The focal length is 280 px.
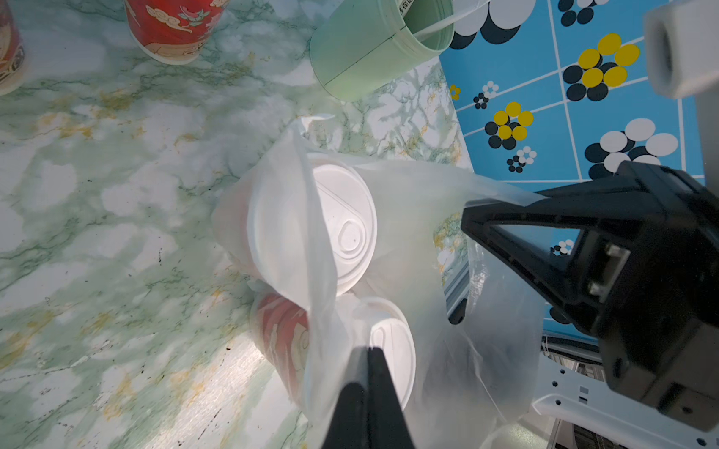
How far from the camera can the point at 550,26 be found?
45.5cm

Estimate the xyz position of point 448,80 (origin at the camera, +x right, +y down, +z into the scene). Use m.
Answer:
(0.198, -0.303, 0.612)

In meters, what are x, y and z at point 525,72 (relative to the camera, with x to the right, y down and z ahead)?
(0.311, -0.267, 0.512)

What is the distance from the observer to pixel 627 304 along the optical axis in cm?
13.4

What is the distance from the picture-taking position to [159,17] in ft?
0.66

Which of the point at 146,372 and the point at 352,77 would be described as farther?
the point at 352,77

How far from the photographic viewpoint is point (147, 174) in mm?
261

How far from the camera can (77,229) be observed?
23.4 cm

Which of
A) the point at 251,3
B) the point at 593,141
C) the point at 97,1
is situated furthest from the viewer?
the point at 593,141

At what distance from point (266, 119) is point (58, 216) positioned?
201 millimetres

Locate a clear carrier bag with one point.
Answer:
(416,184)

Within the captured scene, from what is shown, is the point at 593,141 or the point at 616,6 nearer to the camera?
the point at 616,6

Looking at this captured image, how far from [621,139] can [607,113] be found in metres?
0.05

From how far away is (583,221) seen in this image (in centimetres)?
13.7

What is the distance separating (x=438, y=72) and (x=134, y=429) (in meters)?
0.64

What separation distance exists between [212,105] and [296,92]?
0.343ft

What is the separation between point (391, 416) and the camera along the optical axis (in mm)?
70

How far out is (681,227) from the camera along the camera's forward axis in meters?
0.12
